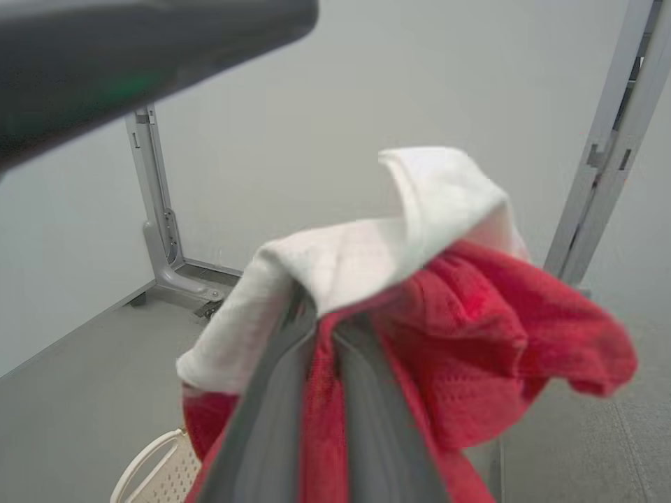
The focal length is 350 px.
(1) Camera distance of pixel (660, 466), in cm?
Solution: approx. 26.3 cm
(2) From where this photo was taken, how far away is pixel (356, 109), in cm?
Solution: approx. 69.6 cm
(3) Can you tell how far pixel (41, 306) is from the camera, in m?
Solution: approx. 0.636 m
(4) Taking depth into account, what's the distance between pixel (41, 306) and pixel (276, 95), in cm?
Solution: approx. 65.2 cm
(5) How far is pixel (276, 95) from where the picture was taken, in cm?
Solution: approx. 73.4 cm
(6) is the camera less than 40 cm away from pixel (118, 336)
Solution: nope
